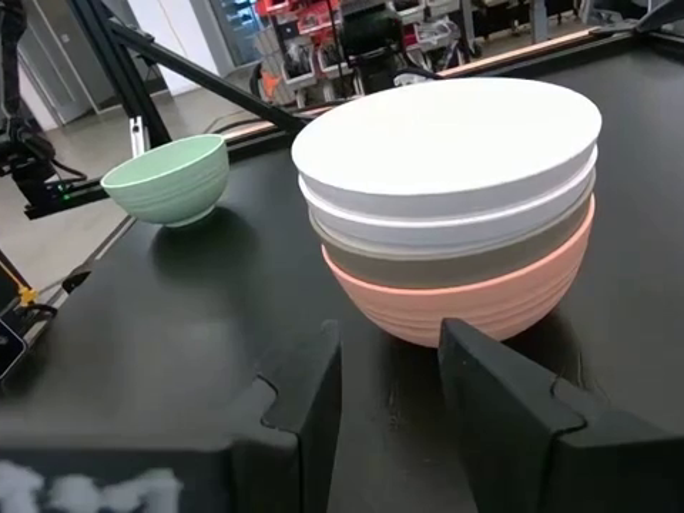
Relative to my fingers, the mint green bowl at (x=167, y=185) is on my left.
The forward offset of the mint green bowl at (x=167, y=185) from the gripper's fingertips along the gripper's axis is 15.4 inches.
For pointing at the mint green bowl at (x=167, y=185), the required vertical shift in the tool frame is down.
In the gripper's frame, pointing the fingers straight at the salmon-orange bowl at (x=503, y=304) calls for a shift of 2.3 inches right and 1.3 inches down.
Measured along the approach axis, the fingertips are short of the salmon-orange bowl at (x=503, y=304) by 3.5 inches.
